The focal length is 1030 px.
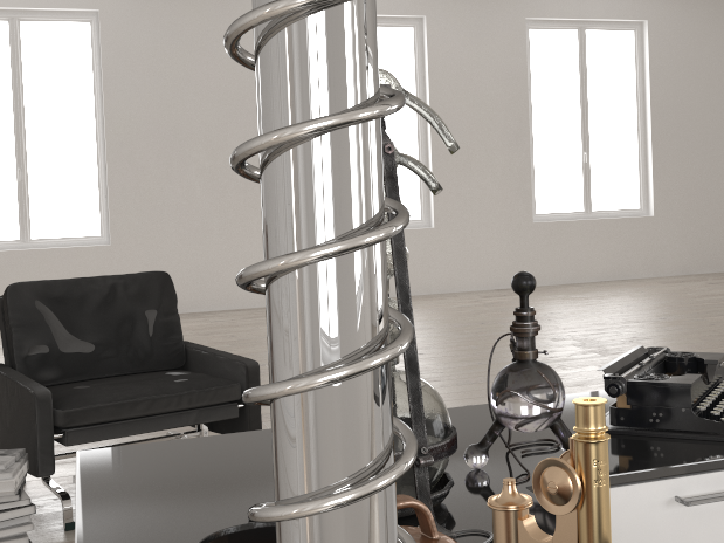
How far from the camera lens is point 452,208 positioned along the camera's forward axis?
12872 millimetres

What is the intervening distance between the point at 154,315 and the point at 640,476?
3.94m

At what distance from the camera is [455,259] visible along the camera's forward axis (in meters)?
12.9

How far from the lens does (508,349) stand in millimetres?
8323

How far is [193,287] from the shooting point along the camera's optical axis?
12.1 metres

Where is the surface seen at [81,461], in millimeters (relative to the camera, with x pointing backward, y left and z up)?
(-1852, 481, -326)

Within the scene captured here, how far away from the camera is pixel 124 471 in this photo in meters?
1.77

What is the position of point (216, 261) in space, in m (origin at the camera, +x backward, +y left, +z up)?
(-12.17, 1.67, 0.12)

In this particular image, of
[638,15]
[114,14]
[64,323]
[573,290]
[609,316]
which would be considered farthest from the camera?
[638,15]

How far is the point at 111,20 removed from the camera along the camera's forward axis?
1169 cm

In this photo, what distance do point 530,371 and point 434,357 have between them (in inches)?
258

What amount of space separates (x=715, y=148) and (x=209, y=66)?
22.5 ft

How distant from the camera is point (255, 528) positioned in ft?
2.06

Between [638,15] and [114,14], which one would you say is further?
[638,15]

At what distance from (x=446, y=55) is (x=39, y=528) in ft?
30.8

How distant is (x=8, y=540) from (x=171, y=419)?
782 millimetres

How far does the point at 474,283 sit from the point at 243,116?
11.6 feet

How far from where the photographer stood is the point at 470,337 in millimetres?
9064

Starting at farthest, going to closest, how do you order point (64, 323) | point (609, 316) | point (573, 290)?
point (573, 290) → point (609, 316) → point (64, 323)

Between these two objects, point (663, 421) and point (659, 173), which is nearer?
point (663, 421)

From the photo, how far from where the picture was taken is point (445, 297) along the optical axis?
1238 cm

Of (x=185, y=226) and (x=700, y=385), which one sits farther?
(x=185, y=226)

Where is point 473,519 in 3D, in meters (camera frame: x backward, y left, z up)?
(-1.41, -0.15, -0.33)
